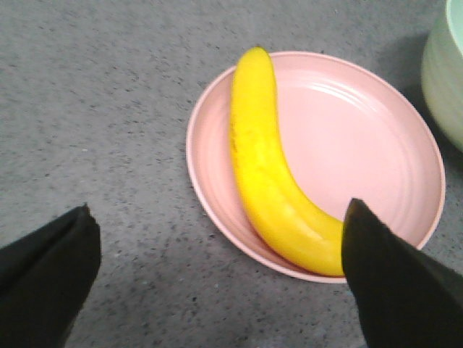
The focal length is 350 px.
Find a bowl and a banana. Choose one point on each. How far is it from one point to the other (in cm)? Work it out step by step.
Bowl: pixel (356, 141), depth: about 30.2 cm
Banana: pixel (294, 228), depth: about 22.0 cm
Difference in the image plane: about 8.8 cm
Depth difference = 30.2 - 22.0 = 8.2 cm
Distance = sqrt(difference in the image plane^2 + depth difference^2) = sqrt(8.8^2 + 8.2^2) = 12.0 cm
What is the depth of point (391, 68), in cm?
35.5
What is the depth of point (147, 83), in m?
0.311
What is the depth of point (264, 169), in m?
0.234
